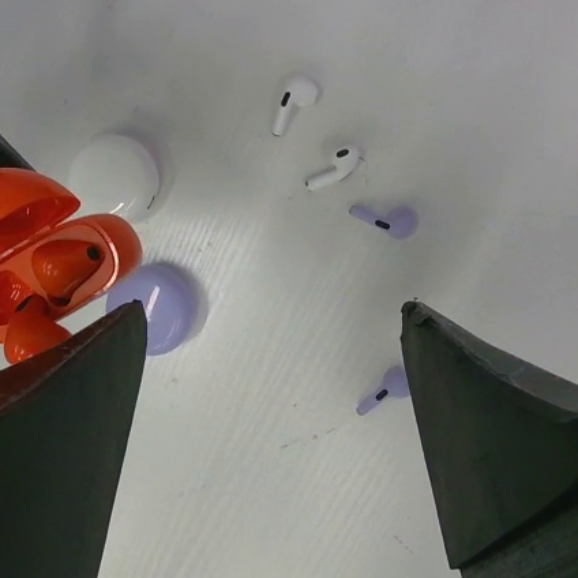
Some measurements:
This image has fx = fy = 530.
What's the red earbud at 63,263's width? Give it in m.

0.014 m.

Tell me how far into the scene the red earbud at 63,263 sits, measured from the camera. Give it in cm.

12.8 cm.

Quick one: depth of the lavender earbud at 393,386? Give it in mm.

278 mm.

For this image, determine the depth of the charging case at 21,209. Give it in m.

0.117 m.

